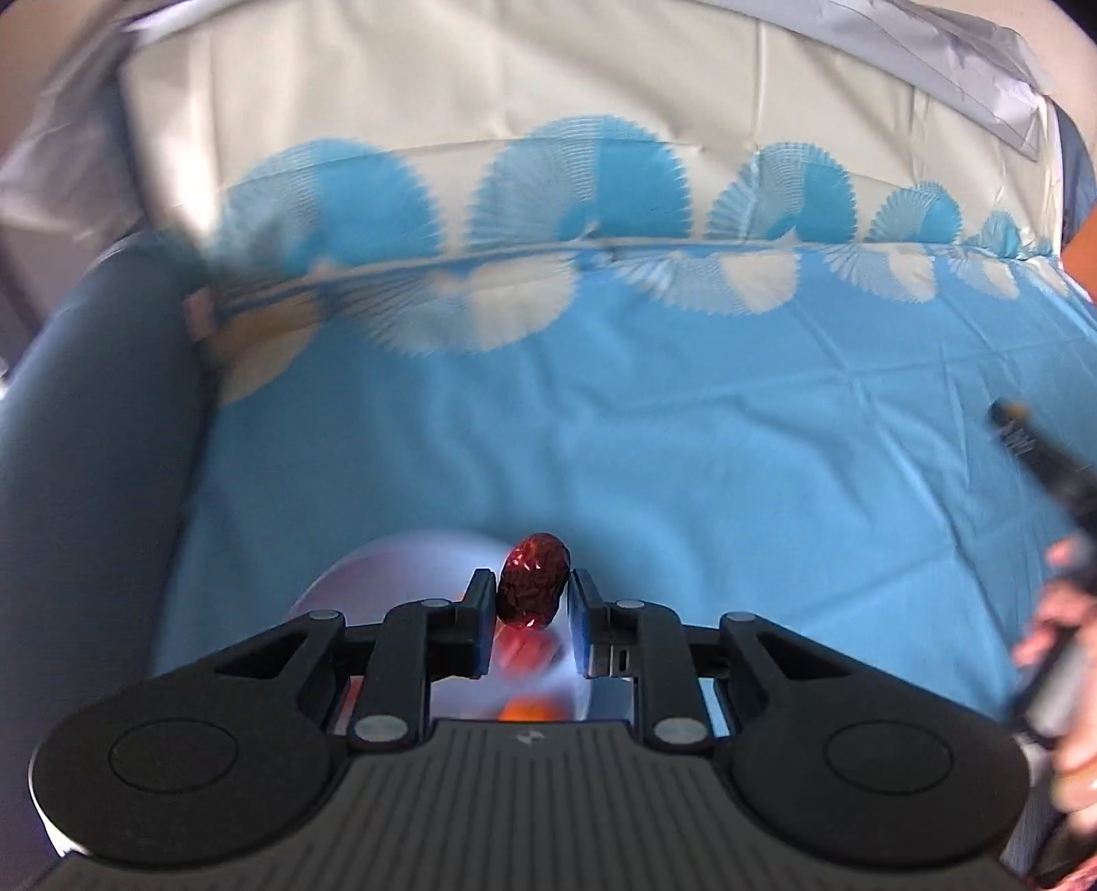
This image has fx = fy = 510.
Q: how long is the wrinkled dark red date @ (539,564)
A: 1.1 in
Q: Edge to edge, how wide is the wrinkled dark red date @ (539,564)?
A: 0.7 in
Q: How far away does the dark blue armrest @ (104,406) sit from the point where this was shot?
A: 12.1 in
